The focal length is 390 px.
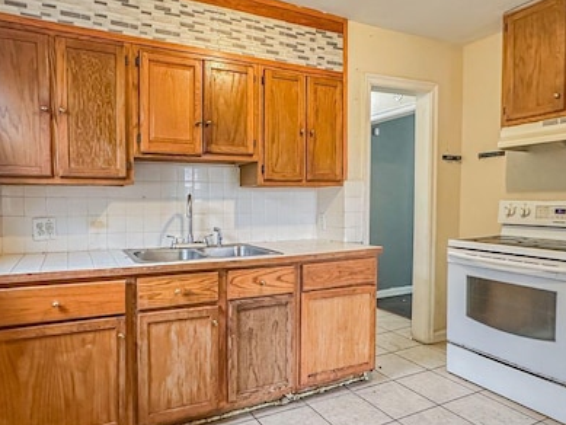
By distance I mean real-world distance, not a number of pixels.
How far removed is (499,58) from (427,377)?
2401mm

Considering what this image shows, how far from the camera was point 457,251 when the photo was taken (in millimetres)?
2716

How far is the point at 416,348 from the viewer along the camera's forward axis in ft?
10.7

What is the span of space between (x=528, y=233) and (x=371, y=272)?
3.84 feet

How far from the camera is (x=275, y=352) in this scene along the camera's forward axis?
2.23 m

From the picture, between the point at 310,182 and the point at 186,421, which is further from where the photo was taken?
the point at 310,182

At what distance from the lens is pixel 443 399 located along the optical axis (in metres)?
2.44

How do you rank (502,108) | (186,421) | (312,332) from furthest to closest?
(502,108), (312,332), (186,421)

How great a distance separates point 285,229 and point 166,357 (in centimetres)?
137

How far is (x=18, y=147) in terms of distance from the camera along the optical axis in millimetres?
1816

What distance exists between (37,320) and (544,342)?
2.58m

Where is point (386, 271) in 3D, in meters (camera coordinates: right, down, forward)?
(1.18, 0.70, 4.77)

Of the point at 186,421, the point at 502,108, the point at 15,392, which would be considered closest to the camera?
the point at 15,392

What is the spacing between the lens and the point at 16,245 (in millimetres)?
2048

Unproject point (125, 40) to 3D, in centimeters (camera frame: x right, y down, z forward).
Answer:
(-86, -93, 207)

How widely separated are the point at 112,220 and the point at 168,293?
0.74m

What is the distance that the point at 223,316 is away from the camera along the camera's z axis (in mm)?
2040

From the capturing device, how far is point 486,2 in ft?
8.88

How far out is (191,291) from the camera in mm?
1940

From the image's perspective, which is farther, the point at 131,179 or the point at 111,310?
the point at 131,179

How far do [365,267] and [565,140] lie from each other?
4.50ft

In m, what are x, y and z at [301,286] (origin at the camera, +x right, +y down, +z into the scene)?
(0.10, 0.43, 2.30)

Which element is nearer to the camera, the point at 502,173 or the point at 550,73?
the point at 550,73
